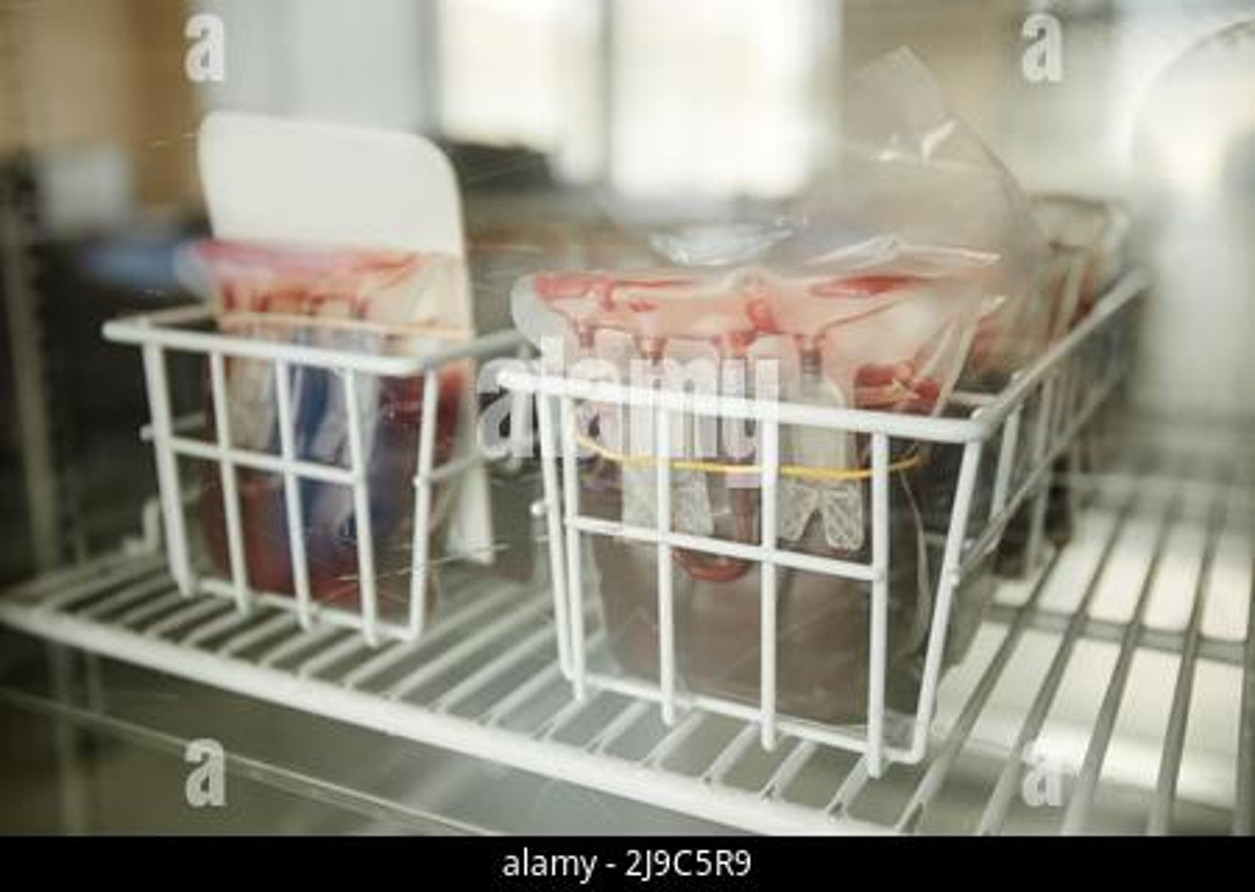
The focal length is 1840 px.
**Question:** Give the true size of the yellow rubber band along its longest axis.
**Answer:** 11.2 centimeters

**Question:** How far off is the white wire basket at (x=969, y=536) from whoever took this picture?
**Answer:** 66.7 centimeters

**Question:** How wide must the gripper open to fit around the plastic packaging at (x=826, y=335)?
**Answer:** 16.0 centimeters

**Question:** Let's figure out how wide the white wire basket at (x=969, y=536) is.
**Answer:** 13.3 centimeters

